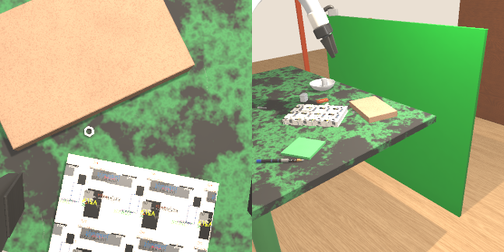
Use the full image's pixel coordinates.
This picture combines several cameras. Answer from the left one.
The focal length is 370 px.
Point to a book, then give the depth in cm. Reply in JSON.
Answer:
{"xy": [130, 222], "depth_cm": 34.9}

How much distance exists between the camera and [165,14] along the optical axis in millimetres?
379

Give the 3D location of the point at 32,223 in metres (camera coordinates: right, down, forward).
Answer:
(-0.095, 0.099, 0.362)

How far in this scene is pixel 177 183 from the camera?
35.9 cm

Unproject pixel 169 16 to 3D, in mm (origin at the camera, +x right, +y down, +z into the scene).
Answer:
(43, -109, 379)

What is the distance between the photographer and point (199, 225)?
1.166 ft

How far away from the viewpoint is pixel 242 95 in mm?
402

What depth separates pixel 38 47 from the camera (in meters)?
0.363

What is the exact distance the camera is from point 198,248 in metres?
0.352

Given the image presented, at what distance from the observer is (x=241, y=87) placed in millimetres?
403

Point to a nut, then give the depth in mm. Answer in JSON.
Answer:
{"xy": [86, 129], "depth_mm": 376}

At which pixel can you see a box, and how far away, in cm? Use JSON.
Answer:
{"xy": [76, 52], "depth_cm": 36.6}

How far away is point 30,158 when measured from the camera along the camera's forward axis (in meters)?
0.371
